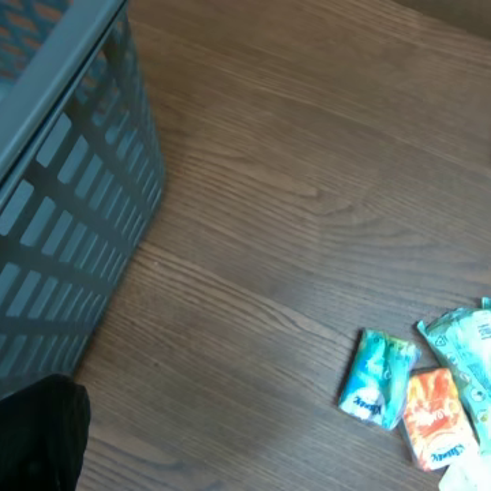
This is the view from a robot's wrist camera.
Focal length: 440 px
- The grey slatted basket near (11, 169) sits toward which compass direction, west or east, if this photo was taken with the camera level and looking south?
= east
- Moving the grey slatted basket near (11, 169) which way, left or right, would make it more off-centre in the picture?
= left
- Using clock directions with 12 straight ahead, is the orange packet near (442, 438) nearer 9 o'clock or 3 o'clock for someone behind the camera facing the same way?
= 3 o'clock
